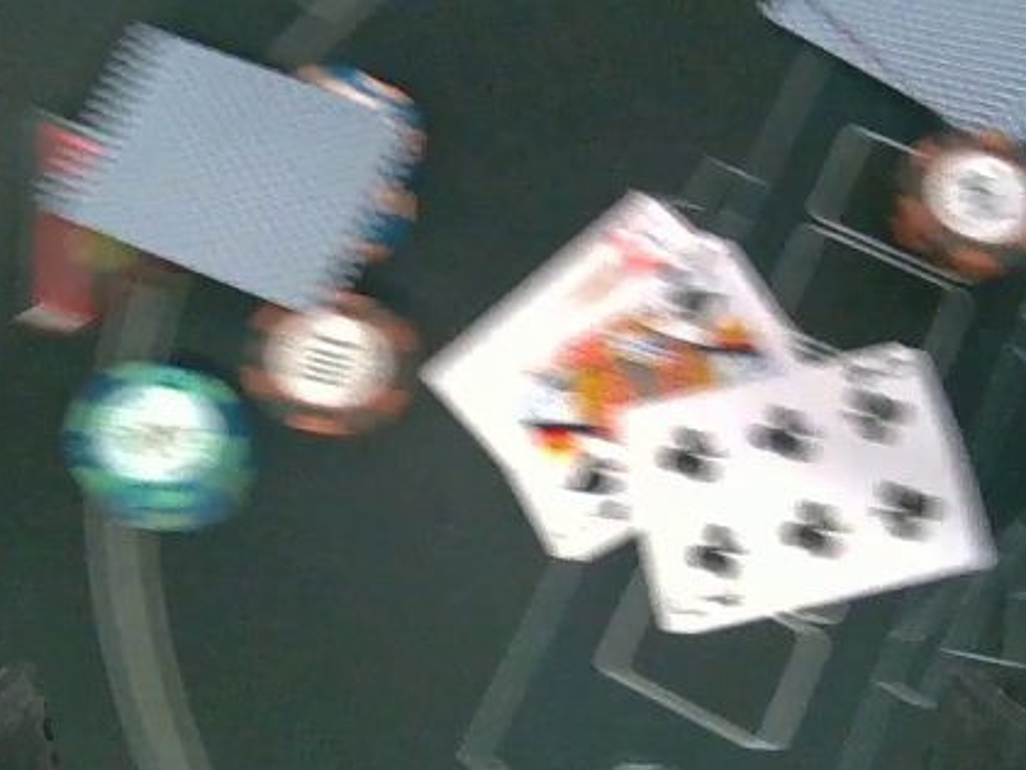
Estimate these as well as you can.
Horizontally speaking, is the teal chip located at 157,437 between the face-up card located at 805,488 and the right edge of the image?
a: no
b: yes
a
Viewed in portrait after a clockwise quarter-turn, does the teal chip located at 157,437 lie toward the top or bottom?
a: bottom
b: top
b
